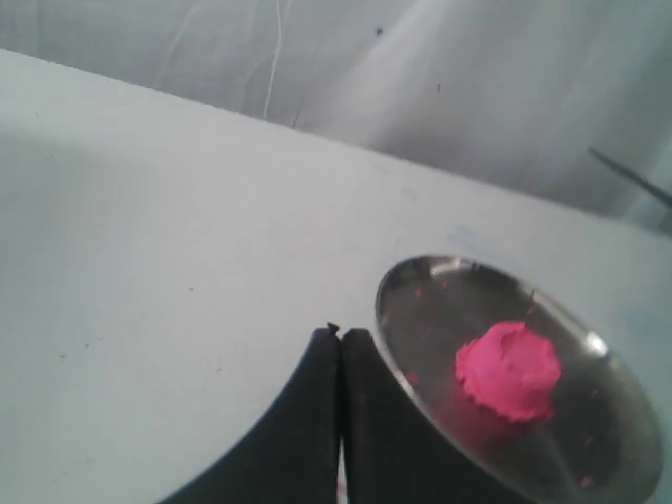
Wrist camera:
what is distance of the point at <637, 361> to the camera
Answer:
Estimated at 55.0cm.
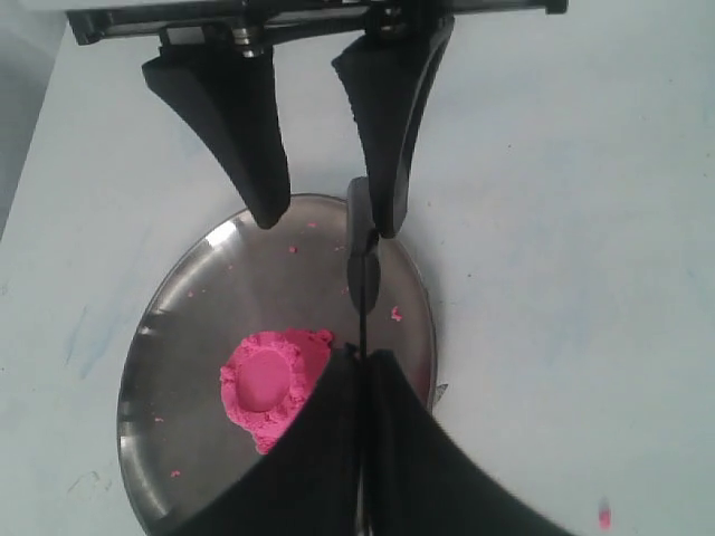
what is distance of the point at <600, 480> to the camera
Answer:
Estimated at 27.8cm.
